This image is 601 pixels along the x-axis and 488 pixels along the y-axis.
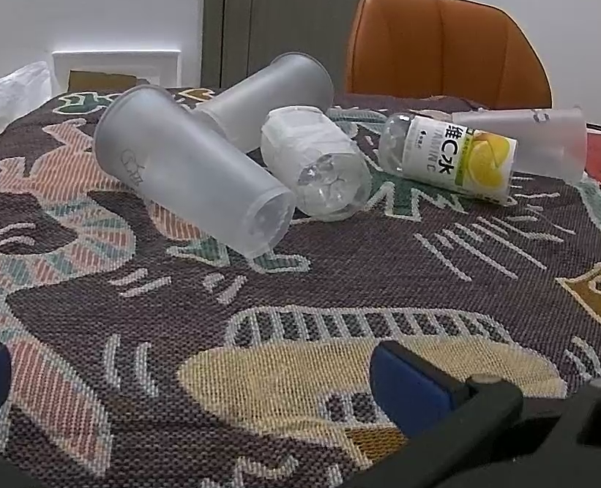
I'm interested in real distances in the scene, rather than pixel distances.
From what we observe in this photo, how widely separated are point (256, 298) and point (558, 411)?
259 millimetres

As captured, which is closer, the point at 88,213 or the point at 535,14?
the point at 88,213

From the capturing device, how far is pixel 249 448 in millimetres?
234

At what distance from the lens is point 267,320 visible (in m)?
0.316

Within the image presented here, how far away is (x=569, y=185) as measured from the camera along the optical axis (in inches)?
21.63

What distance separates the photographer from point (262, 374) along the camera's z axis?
0.909 ft

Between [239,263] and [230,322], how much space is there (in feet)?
0.214

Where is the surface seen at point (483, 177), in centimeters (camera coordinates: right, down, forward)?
(16.6, -5.7, 46.8)

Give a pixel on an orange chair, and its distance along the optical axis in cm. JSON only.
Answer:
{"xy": [443, 48], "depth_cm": 103.1}

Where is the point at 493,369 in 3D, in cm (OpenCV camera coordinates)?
(11.7, 7.4, 30.5)

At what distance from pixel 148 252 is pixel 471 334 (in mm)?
220

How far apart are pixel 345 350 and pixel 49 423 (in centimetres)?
16.3

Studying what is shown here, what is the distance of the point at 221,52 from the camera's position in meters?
1.823

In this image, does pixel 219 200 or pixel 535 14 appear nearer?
pixel 219 200

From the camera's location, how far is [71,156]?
47.6 cm

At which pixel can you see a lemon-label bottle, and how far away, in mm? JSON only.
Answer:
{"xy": [452, 154], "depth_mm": 475}

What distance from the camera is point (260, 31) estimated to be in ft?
5.955

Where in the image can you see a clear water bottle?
(316,162)

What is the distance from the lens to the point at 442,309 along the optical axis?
1.147 feet

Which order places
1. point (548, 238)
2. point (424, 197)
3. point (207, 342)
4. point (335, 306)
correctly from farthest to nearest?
point (424, 197) → point (548, 238) → point (335, 306) → point (207, 342)
